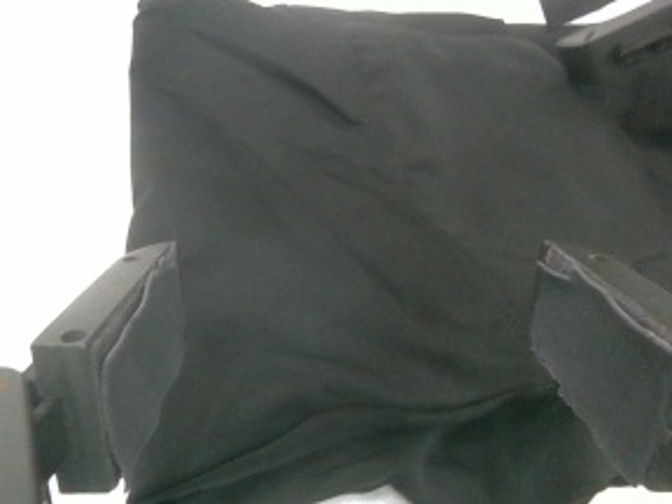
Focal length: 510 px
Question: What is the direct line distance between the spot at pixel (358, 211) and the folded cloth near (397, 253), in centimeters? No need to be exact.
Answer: About 2 cm.

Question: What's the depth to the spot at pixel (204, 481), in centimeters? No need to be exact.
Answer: Maybe 13 cm.

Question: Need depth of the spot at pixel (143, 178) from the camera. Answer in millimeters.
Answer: 172 mm.

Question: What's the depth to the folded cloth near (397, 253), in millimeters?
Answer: Looks like 193 mm.

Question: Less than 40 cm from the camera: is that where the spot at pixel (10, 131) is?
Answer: Yes.

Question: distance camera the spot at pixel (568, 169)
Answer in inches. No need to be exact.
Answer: Roughly 9 in.

